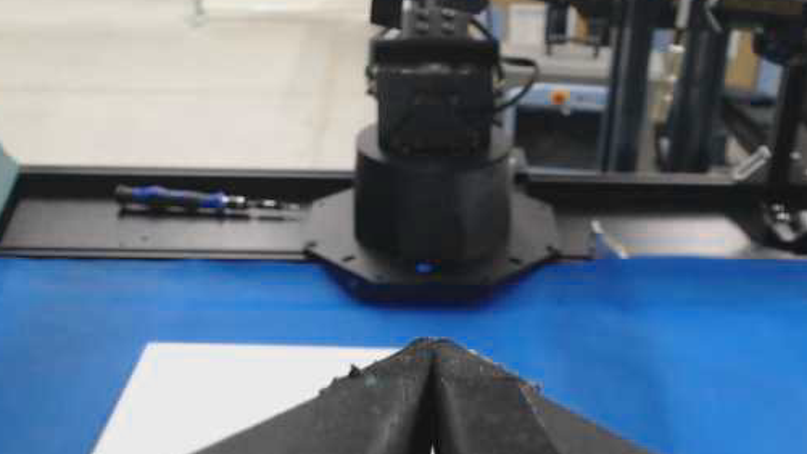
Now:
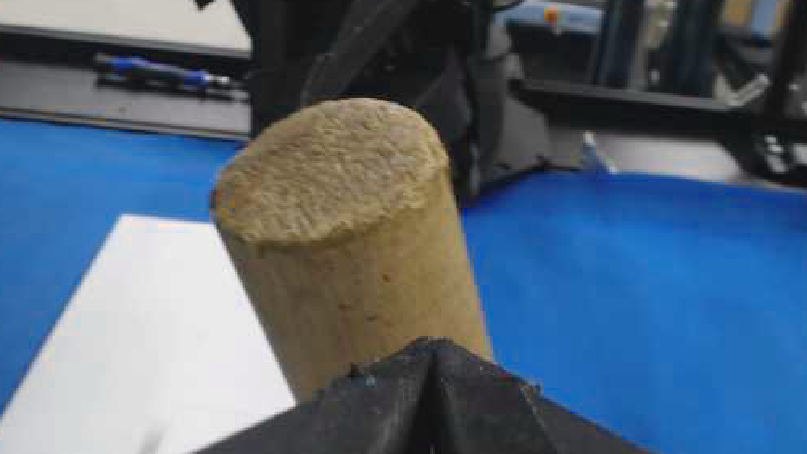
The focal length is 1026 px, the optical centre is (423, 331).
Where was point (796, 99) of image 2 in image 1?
[799, 167]
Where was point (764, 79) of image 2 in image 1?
[766, 150]
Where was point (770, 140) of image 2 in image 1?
[777, 209]
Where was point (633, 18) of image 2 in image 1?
[638, 92]
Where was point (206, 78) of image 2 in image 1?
[224, 199]
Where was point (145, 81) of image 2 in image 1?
[166, 208]
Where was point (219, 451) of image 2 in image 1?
on the gripper
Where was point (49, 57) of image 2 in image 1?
[71, 193]
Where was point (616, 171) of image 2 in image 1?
[626, 255]
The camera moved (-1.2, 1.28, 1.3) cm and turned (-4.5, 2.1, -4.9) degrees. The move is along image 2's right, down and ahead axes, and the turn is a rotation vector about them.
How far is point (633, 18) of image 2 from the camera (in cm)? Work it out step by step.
In image 1: (638, 92)
Lens distortion: small
Without the rotation = (638, 92) rotated by (4.5, -2.1, 4.9) degrees = (626, 26)
Shift in y = 26 - 18 = 8 px, too small to triangulate
Depth by eye: about 192.4 cm
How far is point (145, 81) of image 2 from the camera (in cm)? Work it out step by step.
In image 1: (166, 208)
Lens distortion: small
Without the rotation = (166, 208) rotated by (4.5, -2.1, 4.9) degrees = (137, 100)
Shift in y = 100 - 81 = 19 px
Pixels from centre = 100 - 331 = -231 px
Depth = (focal length * move down - pixels from centre * move ahead) / shift = (1026 * 1.28 - (-231) * 1.3) / 19 = (1313.28 - (-300.3)) / 19 = 1613.58 / 19 = 84.9 cm
